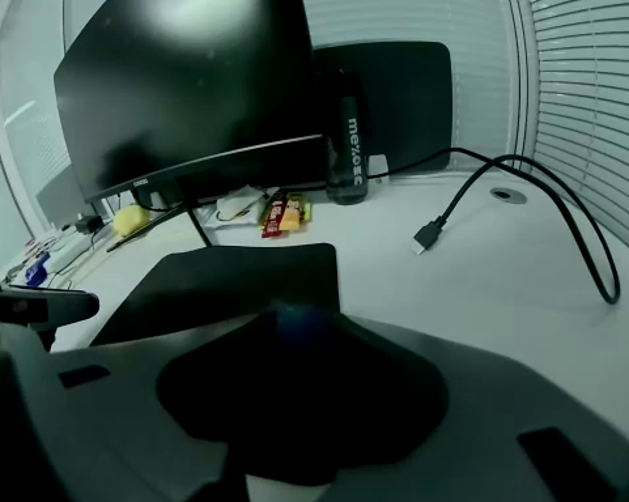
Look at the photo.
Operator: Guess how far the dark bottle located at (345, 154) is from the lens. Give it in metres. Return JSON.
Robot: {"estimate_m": 0.257}
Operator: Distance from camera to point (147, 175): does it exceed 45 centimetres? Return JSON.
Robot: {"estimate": false}
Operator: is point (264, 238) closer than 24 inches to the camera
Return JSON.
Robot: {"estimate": true}
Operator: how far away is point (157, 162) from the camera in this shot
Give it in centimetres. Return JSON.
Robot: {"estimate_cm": 22.2}
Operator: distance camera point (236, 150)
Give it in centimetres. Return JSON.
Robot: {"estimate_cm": 19.9}
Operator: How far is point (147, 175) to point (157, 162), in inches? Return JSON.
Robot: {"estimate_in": 1.5}
